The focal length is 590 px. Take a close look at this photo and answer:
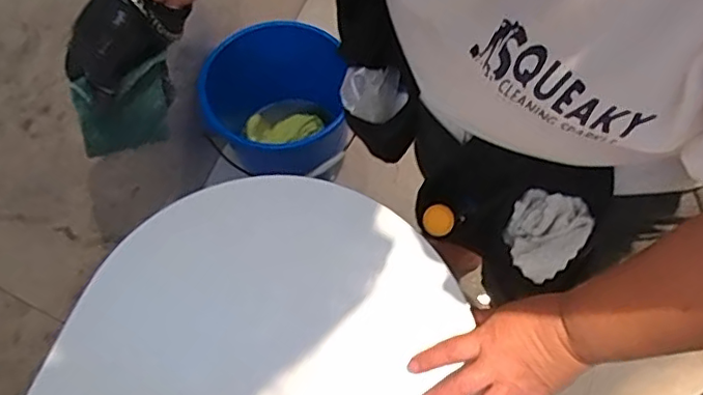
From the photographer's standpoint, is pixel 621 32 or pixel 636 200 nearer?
pixel 621 32

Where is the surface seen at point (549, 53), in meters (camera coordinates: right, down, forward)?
(0.094, -0.069, 0.274)

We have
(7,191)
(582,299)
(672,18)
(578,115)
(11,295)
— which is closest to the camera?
(672,18)

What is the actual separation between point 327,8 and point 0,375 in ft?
3.570

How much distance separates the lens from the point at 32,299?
84.4cm

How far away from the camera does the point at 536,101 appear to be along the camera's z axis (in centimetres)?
30.2

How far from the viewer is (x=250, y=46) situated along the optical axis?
1080mm

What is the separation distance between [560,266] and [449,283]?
0.095 metres

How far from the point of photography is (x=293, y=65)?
1.142m

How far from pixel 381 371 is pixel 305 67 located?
2.548ft

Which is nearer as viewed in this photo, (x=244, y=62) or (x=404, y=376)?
(x=404, y=376)

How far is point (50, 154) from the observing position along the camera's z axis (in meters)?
0.774

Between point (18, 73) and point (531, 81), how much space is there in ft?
1.947

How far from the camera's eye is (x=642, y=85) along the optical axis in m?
0.249

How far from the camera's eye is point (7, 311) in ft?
2.633

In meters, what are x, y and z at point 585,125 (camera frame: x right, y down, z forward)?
(0.121, -0.037, 0.296)

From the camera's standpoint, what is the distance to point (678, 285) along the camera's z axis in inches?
14.25

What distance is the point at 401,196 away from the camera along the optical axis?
4.218ft

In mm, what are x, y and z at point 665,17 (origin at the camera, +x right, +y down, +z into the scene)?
(121, -69, 218)

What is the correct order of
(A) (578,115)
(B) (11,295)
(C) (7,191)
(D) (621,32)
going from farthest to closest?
(B) (11,295)
(C) (7,191)
(A) (578,115)
(D) (621,32)

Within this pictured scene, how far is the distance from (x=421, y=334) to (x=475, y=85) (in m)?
0.228

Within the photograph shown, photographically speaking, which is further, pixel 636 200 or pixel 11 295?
pixel 11 295

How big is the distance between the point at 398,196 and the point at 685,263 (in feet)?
3.053
